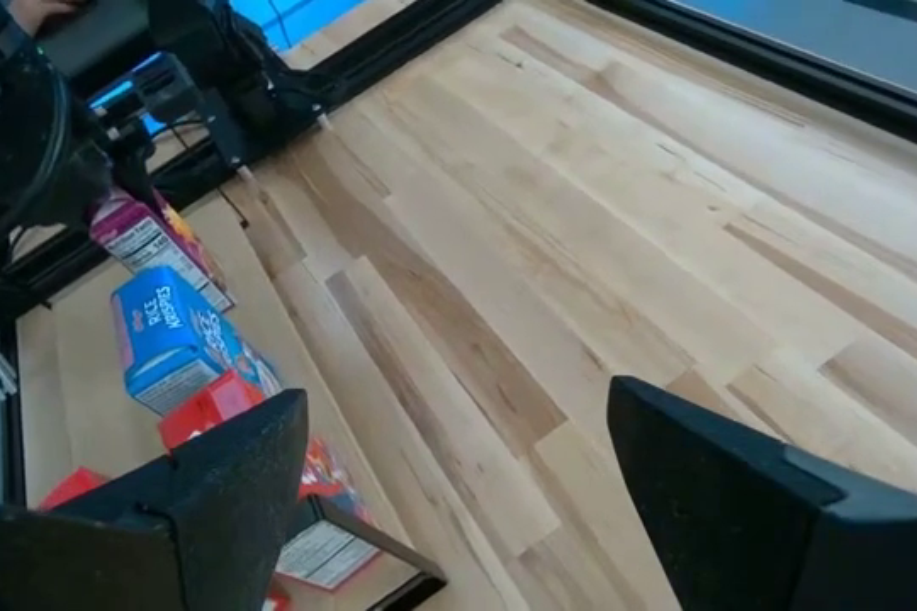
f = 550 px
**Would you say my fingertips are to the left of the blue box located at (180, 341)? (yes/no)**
no

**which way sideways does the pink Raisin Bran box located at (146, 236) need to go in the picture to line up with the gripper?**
right

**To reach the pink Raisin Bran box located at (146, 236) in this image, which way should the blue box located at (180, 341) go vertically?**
up

